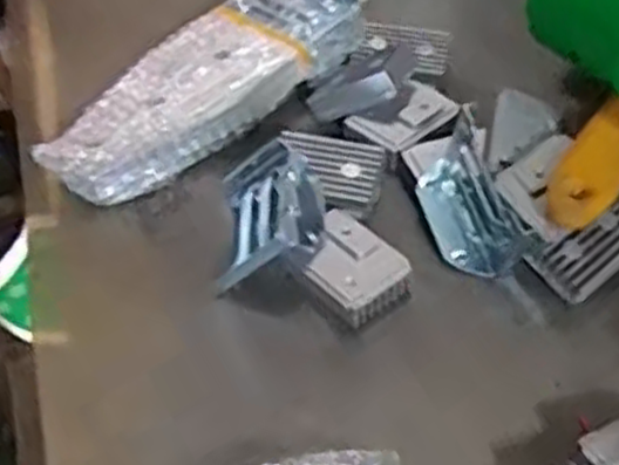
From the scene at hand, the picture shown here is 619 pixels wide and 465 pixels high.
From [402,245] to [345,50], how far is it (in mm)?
112

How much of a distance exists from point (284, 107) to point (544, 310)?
0.153 metres

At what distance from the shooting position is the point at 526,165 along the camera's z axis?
35.1 centimetres

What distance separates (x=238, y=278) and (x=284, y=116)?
102 millimetres

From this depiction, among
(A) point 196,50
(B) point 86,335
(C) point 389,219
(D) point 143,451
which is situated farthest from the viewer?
(A) point 196,50

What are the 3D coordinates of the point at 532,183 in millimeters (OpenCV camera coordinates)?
(85, -19, 344)

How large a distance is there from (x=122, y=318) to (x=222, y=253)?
0.154 ft

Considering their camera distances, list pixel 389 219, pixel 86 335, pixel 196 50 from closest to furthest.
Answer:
pixel 86 335 → pixel 389 219 → pixel 196 50

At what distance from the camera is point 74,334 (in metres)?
0.344

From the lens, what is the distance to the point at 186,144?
1.307 ft

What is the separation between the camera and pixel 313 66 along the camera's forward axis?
1.392 ft

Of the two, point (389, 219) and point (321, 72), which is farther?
point (321, 72)

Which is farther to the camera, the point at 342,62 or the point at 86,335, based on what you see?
the point at 342,62

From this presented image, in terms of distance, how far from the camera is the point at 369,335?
0.343 metres

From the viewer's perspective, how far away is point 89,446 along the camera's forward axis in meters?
0.311

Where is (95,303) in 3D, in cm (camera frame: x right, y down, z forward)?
(-8.2, 2.8, 35.5)

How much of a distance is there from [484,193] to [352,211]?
0.193 ft

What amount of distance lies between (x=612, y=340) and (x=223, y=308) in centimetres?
14.8

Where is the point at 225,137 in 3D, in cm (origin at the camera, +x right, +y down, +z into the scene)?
(-3.7, -4.2, 40.7)

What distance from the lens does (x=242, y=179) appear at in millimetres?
389

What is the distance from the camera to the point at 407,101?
41.8cm

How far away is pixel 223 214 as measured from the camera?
0.387 m
